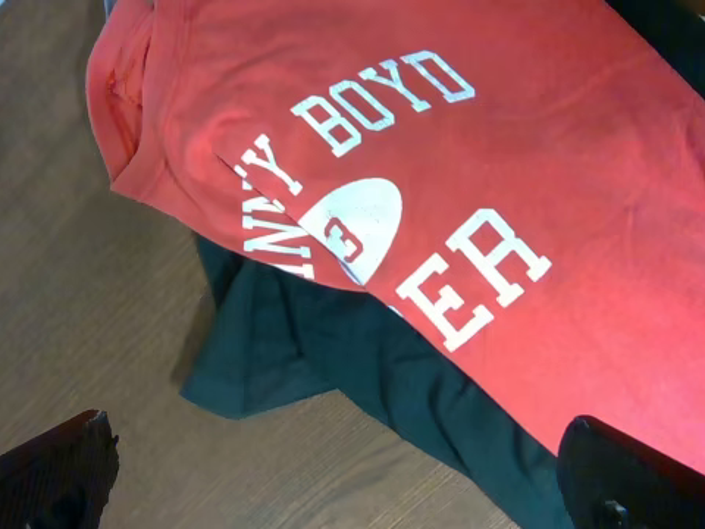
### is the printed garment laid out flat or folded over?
It's partly folded over, with a crease cutting through the print.

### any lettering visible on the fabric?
Yes, there is.

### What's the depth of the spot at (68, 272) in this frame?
In this image, the depth of the spot at (68, 272) is roughly 32.8 cm.

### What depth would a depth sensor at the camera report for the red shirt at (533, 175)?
In this image, the depth of the red shirt at (533, 175) is roughly 27.3 cm.

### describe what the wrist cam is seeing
A red garment with white printing lies over a dark green one on a brown wood-look surface, with dark gripper fingers at the bottom corners.

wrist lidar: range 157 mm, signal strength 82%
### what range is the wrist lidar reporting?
The wrist lidar reports a range of 157 mm.

